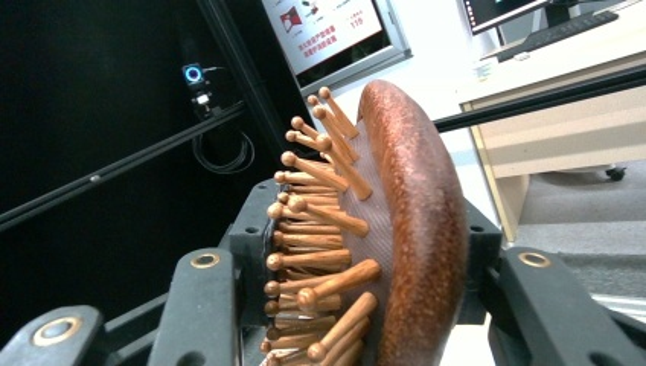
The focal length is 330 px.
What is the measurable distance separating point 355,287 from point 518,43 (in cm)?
175.3

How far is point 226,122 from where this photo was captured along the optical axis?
1465 mm

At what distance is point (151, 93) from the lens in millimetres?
1260

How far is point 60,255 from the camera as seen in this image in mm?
1021

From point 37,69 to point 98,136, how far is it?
249 mm

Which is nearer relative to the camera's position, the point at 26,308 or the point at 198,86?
the point at 26,308

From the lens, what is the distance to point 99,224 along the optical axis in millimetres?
1105

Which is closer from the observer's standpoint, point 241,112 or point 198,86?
point 198,86

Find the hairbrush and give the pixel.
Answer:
[396, 244]

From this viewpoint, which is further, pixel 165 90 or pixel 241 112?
pixel 241 112

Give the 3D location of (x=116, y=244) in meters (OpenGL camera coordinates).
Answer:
(-0.713, -0.214, -1.141)

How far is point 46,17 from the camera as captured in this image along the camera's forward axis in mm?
1040

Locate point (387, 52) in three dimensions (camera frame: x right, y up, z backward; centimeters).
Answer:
(26.2, 51.9, -131.6)

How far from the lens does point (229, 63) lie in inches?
55.46

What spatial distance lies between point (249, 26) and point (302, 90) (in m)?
0.381

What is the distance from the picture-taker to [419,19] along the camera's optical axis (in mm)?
1212

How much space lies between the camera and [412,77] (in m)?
1.319

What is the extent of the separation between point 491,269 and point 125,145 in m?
1.333
